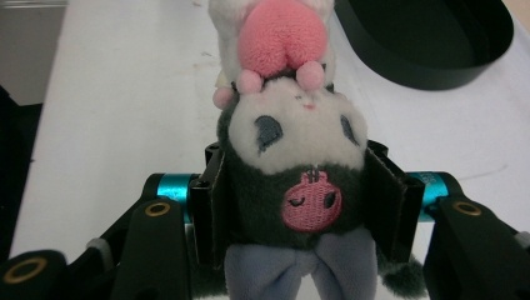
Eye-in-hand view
> To reach the pink embroidered skull, which vertical direction in the picture must the black oval tray at pixel (428, 41) travel?
A: up
B: down
B
> The pink embroidered skull is the destination. Which way should the black oval tray at pixel (428, 41) be pushed: left or right?
A: right
B: left
B
> Does the pink embroidered skull come in narrower than 0.03 metres?
A: Yes
B: No
A
> Relative to the camera, is the black oval tray at pixel (428, 41) closer or farther than the pink embroidered skull?
A: closer
B: farther
B
